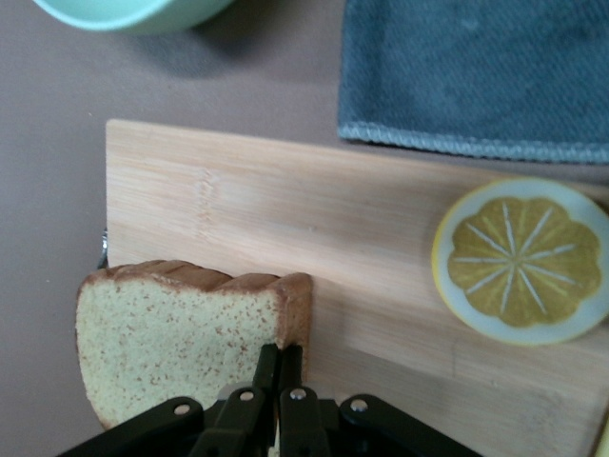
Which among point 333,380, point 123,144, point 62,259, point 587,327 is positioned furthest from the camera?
point 62,259

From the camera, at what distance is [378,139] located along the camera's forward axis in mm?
145

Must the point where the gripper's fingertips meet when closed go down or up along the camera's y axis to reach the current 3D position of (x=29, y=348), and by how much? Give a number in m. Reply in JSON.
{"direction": "down", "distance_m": 0.034}

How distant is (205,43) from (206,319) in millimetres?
131

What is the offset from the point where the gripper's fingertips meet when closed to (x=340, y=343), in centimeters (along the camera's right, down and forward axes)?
(2.6, -0.9, 0.0)

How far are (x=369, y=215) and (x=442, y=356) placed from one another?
6.3 cm

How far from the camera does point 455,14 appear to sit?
131mm

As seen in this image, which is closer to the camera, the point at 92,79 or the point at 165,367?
the point at 165,367

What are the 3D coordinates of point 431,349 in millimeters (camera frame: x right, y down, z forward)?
(50, 48, 148)

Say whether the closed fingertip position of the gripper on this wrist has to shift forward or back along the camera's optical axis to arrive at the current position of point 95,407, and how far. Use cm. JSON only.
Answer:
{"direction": "forward", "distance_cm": 4.3}

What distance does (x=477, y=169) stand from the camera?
13.2cm

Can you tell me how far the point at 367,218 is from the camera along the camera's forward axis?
149 mm

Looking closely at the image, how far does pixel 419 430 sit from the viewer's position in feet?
0.317

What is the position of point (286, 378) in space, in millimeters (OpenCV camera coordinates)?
(-7, 53, 131)

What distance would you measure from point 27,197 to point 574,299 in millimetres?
319

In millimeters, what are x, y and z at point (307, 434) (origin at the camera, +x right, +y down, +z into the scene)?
(0, 51, 91)

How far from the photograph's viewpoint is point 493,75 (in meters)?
0.130

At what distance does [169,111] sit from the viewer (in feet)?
0.632

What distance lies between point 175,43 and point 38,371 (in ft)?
0.900

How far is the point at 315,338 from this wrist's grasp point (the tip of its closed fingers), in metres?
0.019

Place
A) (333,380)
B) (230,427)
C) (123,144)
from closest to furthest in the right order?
(230,427), (333,380), (123,144)

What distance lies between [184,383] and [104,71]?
0.175 meters

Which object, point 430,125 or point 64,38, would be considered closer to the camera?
point 430,125

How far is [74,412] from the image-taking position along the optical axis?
0.279 meters

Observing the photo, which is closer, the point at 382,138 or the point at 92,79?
the point at 382,138

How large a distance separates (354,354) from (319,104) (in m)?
0.111

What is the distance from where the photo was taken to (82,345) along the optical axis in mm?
199
